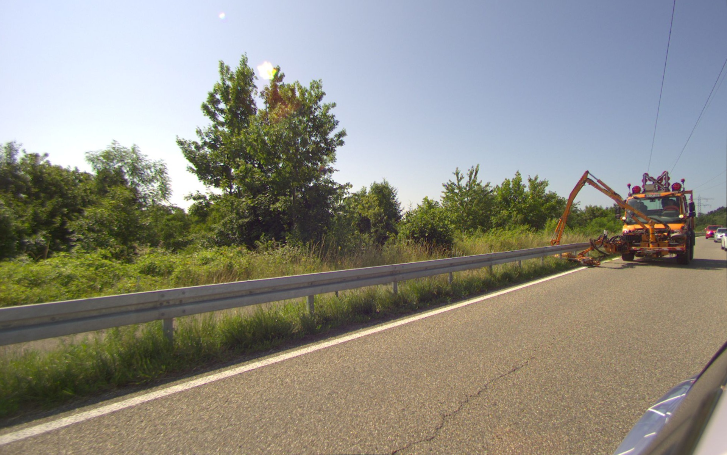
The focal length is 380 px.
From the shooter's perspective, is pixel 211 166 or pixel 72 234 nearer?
pixel 72 234

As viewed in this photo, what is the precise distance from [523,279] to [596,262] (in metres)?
5.68

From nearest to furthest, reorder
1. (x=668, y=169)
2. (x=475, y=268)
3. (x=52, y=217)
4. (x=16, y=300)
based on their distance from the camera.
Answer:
(x=16, y=300), (x=475, y=268), (x=52, y=217), (x=668, y=169)

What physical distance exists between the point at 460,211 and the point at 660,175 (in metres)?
10.8

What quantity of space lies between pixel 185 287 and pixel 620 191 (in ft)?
52.2

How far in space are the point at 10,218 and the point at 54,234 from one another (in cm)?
190

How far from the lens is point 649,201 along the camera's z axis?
15.6 m

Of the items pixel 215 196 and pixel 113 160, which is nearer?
pixel 113 160

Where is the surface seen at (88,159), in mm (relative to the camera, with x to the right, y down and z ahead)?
(-10378, -2369, 14423)

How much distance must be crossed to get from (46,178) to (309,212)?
992 centimetres

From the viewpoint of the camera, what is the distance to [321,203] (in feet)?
47.0

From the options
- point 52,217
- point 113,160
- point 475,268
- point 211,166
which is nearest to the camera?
point 475,268

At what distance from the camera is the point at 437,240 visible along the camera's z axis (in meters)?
14.9

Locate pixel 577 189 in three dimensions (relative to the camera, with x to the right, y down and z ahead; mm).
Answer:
(9299, -1393, 15966)

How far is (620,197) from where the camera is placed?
1493cm

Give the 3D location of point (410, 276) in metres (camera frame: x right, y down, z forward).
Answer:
(0.99, 0.97, 7.18)

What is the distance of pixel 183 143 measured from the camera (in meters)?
21.0

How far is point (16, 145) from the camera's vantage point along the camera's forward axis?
546 inches

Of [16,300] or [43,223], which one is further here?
[43,223]

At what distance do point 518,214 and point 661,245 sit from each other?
18.7m

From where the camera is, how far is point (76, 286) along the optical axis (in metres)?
6.47

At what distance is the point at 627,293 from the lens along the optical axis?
8214mm

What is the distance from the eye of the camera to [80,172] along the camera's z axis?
15.9 metres
